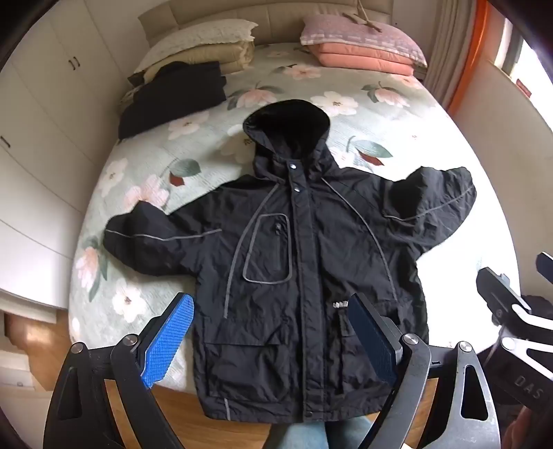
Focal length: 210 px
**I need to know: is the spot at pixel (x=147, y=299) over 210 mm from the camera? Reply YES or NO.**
YES

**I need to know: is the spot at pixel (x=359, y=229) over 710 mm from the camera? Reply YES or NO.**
NO

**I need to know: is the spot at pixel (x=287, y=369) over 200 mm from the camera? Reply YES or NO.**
YES

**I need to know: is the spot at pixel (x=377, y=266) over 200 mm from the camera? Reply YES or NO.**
YES

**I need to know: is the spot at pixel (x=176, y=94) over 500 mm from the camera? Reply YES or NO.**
YES

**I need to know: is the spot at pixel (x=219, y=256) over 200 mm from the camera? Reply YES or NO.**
YES

